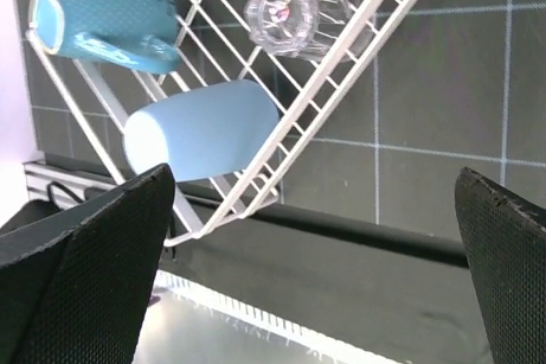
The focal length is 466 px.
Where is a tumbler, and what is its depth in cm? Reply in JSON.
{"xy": [201, 130], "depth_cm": 33.6}
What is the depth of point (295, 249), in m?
0.47
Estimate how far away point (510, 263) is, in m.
0.11
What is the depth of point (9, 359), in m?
0.07
